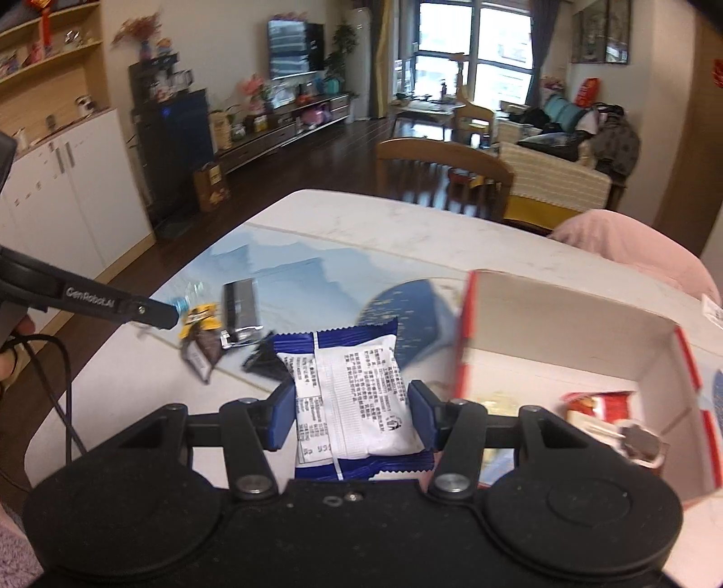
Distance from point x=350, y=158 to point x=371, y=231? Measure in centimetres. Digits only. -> 278.7
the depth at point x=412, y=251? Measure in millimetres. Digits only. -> 533
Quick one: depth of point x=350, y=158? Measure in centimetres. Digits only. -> 303.6
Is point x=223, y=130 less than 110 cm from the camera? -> no
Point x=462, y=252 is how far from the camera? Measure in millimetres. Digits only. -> 532
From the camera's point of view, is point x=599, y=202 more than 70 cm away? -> yes
